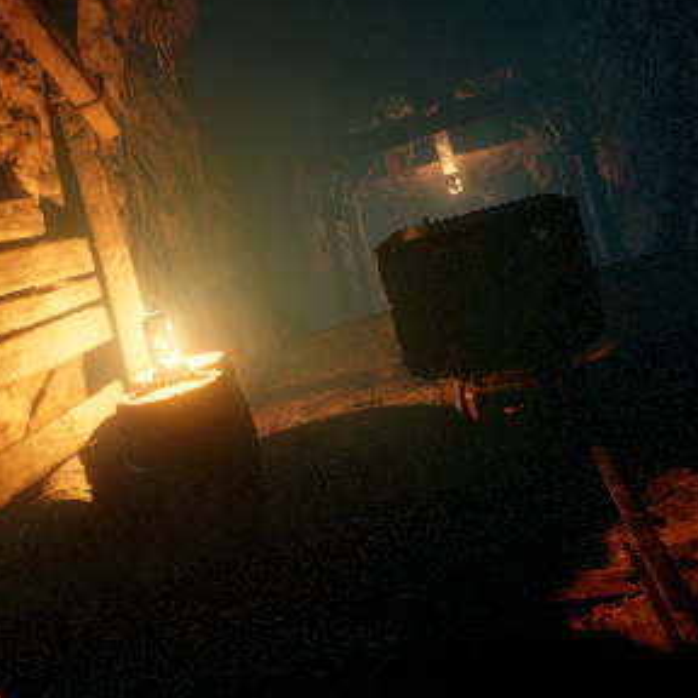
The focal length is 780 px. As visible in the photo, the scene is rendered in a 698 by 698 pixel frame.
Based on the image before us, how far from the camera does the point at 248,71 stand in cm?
1093

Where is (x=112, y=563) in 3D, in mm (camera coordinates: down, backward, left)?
(1149, -4058, 1273)

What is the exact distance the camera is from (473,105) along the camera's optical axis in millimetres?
13058

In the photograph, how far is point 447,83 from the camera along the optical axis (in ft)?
44.4

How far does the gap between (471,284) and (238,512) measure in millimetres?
1714

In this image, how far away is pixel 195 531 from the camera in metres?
3.95

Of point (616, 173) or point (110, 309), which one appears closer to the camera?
point (110, 309)

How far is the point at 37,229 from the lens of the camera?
4.49 m

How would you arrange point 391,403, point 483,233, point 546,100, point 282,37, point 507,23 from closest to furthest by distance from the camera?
1. point 483,233
2. point 391,403
3. point 282,37
4. point 507,23
5. point 546,100

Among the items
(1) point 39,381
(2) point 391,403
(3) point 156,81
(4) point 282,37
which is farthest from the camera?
(4) point 282,37

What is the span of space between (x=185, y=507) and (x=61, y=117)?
2.78 metres

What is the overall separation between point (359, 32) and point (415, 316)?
26.2 ft

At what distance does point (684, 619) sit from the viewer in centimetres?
282

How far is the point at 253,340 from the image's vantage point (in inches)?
339

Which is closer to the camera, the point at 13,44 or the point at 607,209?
the point at 13,44

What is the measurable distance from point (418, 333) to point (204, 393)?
1223 millimetres

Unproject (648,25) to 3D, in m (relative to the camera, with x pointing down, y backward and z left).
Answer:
(-3.56, -9.03, -3.20)

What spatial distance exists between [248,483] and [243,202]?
6.35 meters

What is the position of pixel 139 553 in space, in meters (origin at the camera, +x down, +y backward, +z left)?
(1.14, -4.23, 1.17)

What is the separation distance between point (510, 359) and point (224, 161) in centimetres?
647

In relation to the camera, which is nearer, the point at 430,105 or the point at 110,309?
the point at 110,309

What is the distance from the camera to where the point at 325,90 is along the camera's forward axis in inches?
509

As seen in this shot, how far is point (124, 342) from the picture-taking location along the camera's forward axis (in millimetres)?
5163
